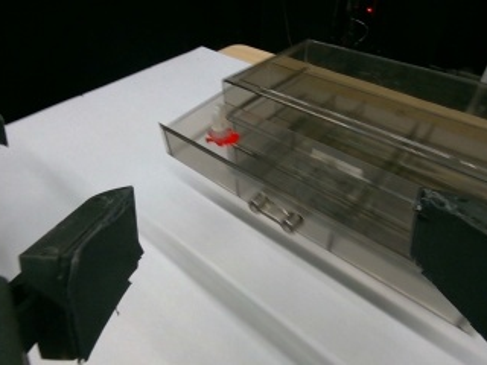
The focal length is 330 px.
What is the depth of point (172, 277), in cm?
26.4
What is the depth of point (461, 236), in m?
0.073
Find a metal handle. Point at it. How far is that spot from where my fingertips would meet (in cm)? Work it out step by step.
Where the fingertips would meet: pixel (270, 201), depth: about 11.2 cm
Metal handle: pixel (274, 213), depth: about 20.1 cm
Forward = object depth - fingertip depth = 20.1 - 11.2 = 8.9 cm
Right of the fingertips: about 0.9 cm
Down from the fingertips: about 1.3 cm
Distance = sqrt(forward^2 + right^2 + down^2) = sqrt(8.9^2 + 0.9^2 + 1.3^2) = 9.0 cm
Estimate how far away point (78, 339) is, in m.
0.063
